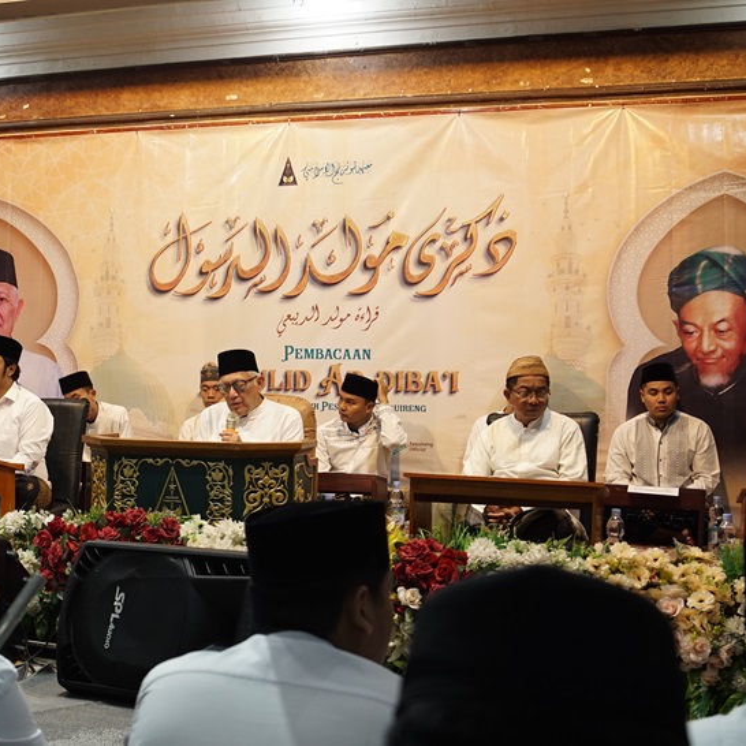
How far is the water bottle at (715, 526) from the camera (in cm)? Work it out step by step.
Endpoints: (717, 496), (711, 550)
Real size ≈ 23.7 cm
Apparent size = sqrt((717 - 711)^2 + (550 - 496)^2) = 54 px
Focal length ≈ 1090 px
Distance from the camera = focal length * real size / apparent size = 1090 * 23.7 / 54 = 478.4 cm
